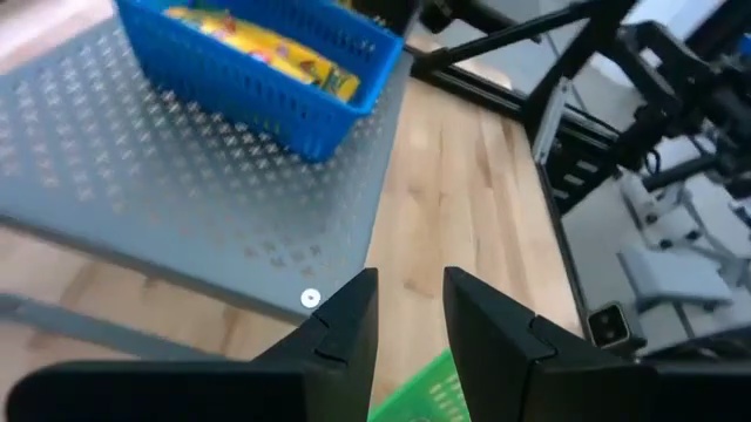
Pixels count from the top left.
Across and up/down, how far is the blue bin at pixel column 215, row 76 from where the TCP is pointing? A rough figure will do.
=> The horizontal and vertical correction to target the blue bin is 4 inches left and 2 inches up.
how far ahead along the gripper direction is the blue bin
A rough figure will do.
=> In the pointing direction, the distance still to close between the jaws and the blue bin is 5 inches.
